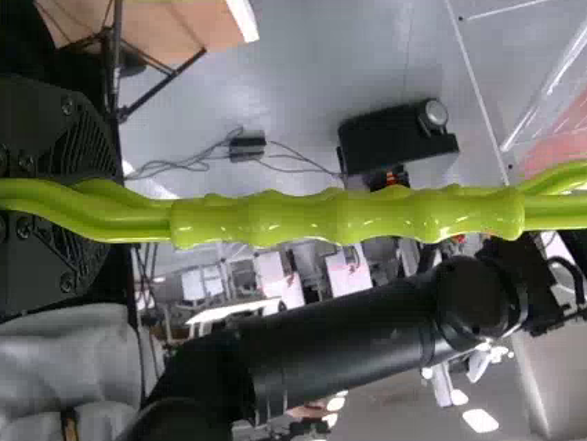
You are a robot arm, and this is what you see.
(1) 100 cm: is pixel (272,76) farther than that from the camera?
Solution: yes
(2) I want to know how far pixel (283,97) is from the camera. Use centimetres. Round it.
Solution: approx. 240 cm
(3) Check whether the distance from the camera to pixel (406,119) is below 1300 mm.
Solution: no
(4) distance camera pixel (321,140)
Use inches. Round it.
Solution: approx. 118 in
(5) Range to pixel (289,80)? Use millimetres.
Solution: approx. 2263 mm
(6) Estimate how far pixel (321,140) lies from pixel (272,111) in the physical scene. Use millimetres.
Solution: approx. 538 mm
